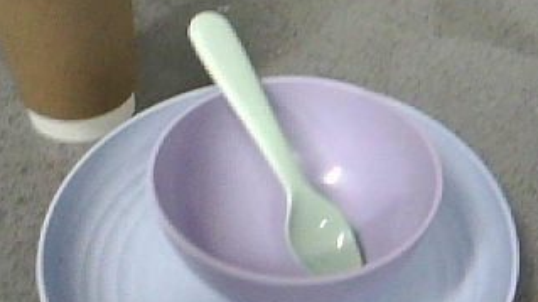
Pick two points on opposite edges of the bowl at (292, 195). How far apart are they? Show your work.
Physical size ≈ 12.4 cm
Endpoints: (152, 195), (441, 195)
Size in the image = 441 - 152 = 289 px
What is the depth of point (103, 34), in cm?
41.7
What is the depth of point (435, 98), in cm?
51.3
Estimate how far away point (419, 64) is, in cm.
53.5
